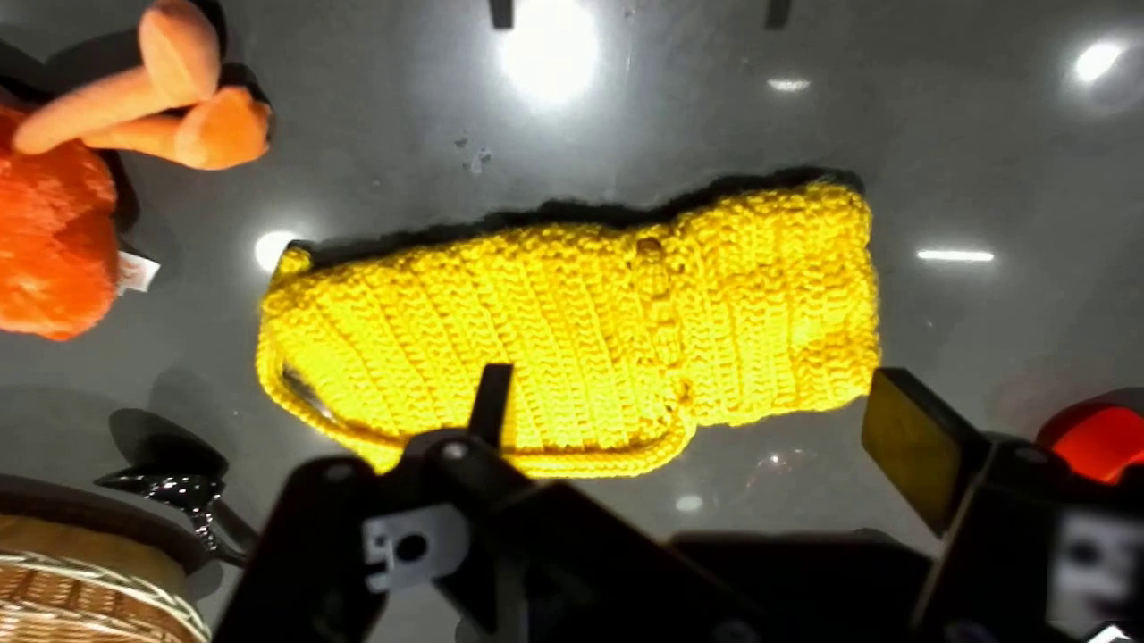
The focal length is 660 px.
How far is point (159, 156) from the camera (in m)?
0.256
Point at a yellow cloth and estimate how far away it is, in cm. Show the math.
Pixel: (681, 324)
Endpoints: (263, 386), (876, 310)
Span in the image = sqrt((876 - 263)**2 + (386 - 310)**2) = 618 px
Physical span ~ 30.8 cm
Depth = focal length * physical span / span in the image = 660 * 30.8 / 618 = 32.9 cm
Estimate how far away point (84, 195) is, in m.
0.248
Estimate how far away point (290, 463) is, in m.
0.412
